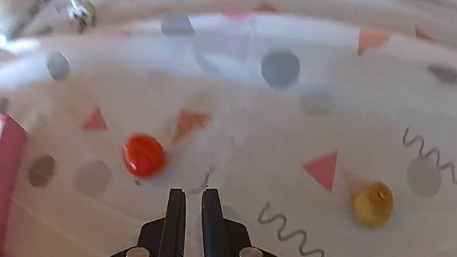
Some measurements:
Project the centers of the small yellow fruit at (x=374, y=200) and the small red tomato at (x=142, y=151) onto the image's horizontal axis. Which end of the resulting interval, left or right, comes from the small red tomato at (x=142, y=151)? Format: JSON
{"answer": "left"}
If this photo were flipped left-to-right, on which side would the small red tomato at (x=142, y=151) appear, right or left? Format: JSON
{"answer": "right"}
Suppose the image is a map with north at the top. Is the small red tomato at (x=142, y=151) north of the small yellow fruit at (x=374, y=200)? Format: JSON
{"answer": "yes"}
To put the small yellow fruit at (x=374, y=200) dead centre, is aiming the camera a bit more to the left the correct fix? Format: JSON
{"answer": "no"}
